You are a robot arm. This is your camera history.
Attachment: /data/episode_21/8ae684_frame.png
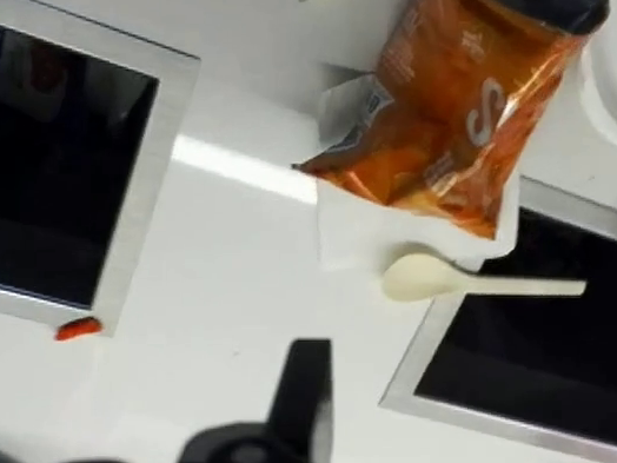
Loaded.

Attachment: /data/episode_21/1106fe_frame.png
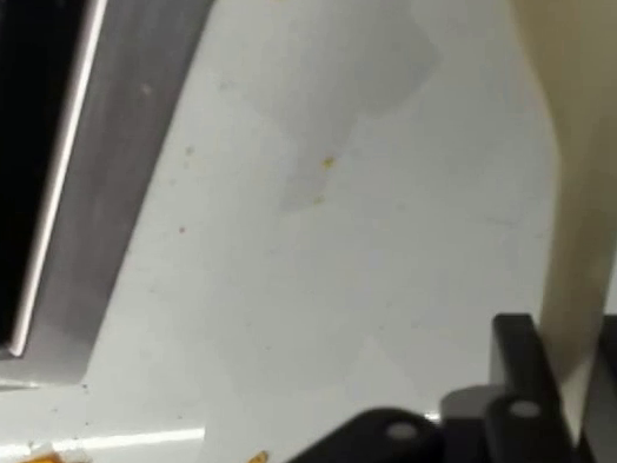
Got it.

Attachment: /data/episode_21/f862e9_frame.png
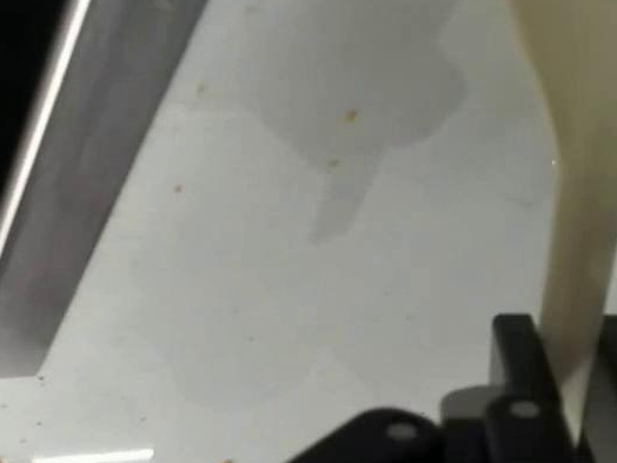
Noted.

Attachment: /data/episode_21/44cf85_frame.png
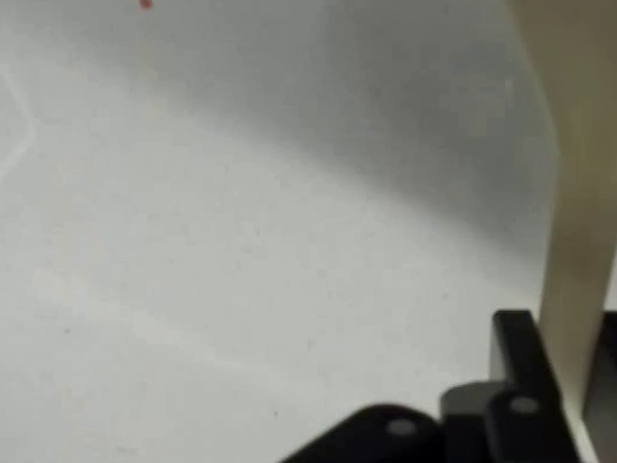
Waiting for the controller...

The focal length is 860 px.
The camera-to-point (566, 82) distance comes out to 0.16 m.
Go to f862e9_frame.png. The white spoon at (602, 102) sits 0.14 m from the camera.
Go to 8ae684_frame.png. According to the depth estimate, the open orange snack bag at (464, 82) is 0.41 m from the camera.
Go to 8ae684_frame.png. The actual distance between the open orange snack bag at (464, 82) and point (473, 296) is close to 0.18 m.
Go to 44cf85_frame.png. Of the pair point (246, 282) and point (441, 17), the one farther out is point (246, 282).
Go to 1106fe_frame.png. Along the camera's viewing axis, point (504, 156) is 0.20 m out.
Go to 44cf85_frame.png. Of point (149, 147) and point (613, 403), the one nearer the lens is point (613, 403).
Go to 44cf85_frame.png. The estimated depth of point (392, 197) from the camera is 0.19 m.
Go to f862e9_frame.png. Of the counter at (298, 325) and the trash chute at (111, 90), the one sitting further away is the counter.
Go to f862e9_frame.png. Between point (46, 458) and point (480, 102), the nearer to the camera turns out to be point (480, 102).
